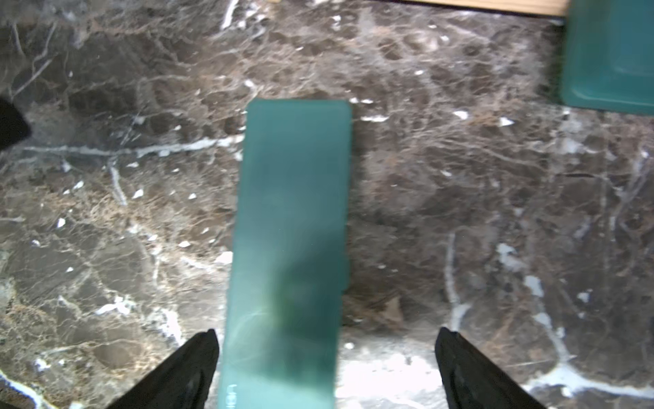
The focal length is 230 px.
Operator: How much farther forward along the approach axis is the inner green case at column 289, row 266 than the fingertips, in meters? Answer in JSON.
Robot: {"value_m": 0.045}
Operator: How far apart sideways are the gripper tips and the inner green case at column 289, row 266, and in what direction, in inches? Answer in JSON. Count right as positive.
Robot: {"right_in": -0.8}
